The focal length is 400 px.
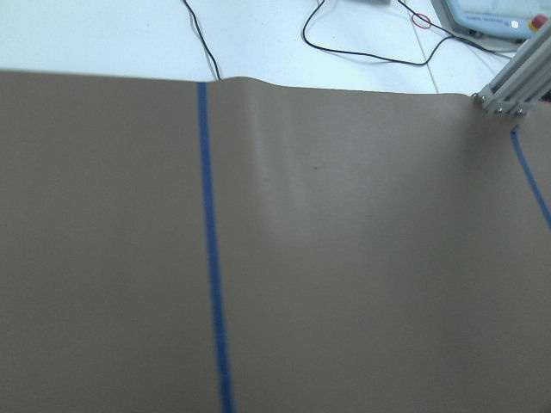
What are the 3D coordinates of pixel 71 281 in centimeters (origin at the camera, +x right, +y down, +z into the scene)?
(-17.5, 6.3, 34.4)

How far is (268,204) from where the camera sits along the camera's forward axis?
41.2 cm

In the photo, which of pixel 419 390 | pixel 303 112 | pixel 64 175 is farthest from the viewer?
pixel 303 112

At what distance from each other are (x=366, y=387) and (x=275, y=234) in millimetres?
160

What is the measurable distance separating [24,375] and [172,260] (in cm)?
14.2

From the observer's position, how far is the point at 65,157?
395 millimetres

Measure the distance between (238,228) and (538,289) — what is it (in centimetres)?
32.1

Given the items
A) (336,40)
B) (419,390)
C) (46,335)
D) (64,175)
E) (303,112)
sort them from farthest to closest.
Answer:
(336,40)
(303,112)
(64,175)
(419,390)
(46,335)

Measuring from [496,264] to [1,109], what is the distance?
1.771 feet

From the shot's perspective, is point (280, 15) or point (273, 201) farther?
point (280, 15)

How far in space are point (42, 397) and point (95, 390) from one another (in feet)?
0.124

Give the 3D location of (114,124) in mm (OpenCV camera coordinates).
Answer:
(-170, -89, 422)

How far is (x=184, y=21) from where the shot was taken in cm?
65.2

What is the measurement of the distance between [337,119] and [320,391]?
300mm

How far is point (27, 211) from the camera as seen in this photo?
0.364 metres

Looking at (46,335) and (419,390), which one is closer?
(46,335)

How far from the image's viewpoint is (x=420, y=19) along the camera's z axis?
777 mm

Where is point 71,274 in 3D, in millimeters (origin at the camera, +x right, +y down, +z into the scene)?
(-177, 57, 346)

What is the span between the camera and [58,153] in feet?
1.297

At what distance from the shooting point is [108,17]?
624mm

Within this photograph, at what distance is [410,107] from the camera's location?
51.1cm

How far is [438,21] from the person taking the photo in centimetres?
78.4

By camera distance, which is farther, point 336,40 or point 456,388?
point 336,40
